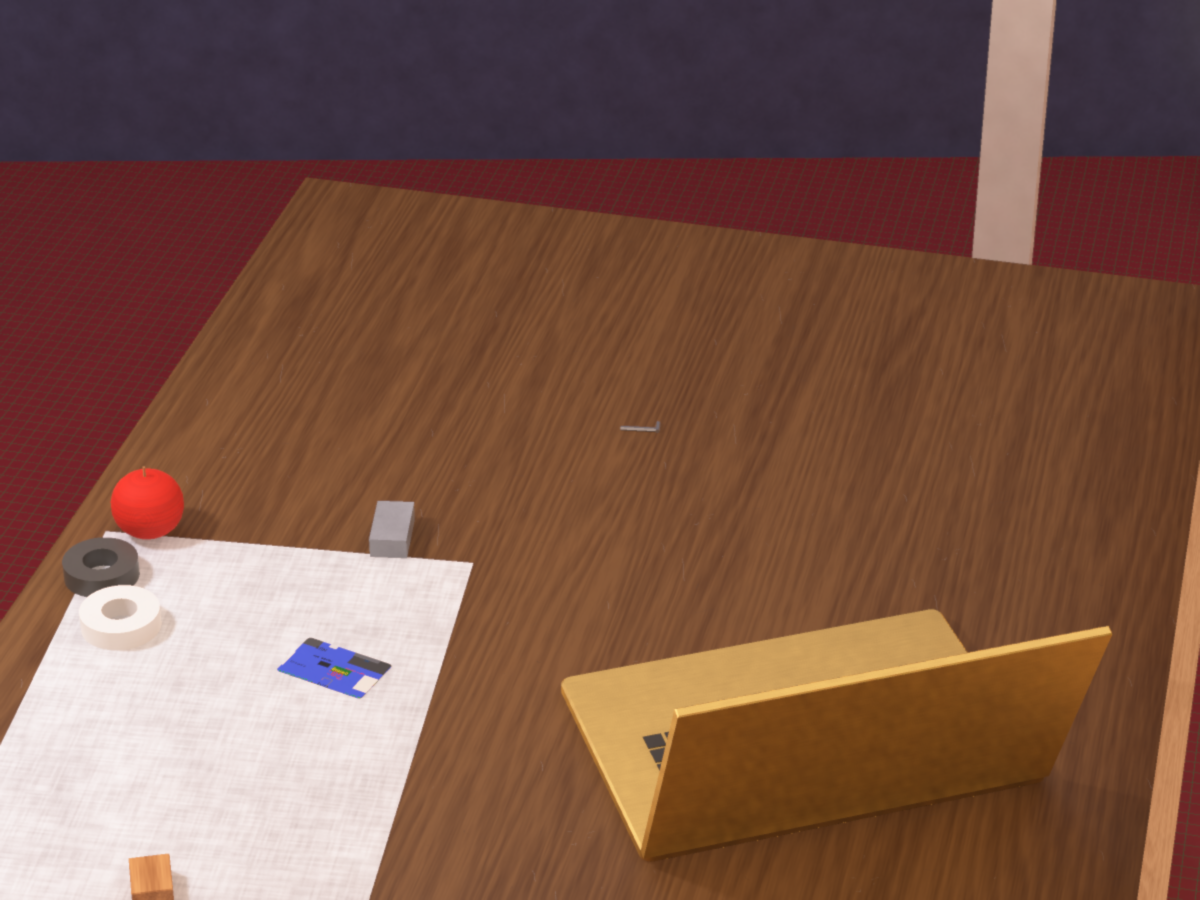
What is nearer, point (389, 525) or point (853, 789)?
point (853, 789)

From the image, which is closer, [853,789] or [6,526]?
[853,789]

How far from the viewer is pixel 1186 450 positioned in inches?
114.07

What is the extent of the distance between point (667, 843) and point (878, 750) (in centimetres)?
18.4

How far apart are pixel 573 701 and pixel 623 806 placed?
0.470ft

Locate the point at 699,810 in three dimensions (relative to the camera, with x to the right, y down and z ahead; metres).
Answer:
(0.078, 0.282, 2.350)

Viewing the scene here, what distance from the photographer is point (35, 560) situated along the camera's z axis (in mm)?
4054

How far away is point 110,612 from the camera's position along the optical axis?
2665mm

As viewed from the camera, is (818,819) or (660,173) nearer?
(818,819)

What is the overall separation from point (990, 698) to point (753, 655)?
321 mm

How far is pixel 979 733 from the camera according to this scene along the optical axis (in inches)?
93.63

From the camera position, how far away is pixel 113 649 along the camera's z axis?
2.63m

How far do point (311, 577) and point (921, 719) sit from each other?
649 millimetres

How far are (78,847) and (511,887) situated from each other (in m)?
0.35

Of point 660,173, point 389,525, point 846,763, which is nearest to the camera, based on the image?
point 846,763

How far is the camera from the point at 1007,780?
8.077ft

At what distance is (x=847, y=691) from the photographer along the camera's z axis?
2.26 meters

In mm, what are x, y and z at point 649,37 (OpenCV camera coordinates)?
(81, -673, 4895)

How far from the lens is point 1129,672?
2.61m

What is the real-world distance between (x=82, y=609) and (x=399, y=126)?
243.1 centimetres

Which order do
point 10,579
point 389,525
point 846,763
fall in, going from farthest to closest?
point 10,579 > point 389,525 > point 846,763

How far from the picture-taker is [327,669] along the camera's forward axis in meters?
2.60

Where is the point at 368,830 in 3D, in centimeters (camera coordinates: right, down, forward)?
(-18.7, 30.8, 243.0)
